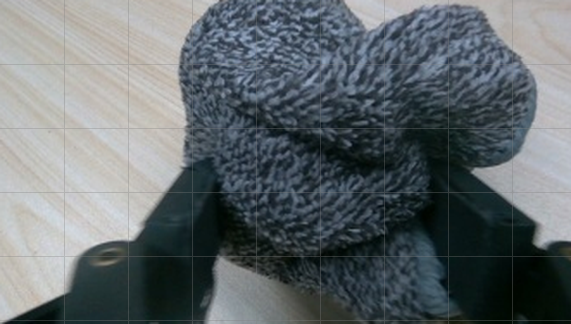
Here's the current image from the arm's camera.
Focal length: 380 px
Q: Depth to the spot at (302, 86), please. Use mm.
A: 71 mm
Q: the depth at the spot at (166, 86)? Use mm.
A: 171 mm
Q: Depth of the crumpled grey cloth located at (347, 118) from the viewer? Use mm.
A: 69 mm
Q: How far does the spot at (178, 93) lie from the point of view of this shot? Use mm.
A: 168 mm
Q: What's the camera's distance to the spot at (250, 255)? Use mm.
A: 91 mm
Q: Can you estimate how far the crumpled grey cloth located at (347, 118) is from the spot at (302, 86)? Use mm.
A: 10 mm
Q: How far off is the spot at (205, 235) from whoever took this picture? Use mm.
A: 76 mm
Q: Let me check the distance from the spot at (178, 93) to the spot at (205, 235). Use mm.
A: 107 mm
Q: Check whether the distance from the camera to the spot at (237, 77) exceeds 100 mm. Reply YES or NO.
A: NO
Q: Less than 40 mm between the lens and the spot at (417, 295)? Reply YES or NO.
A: NO
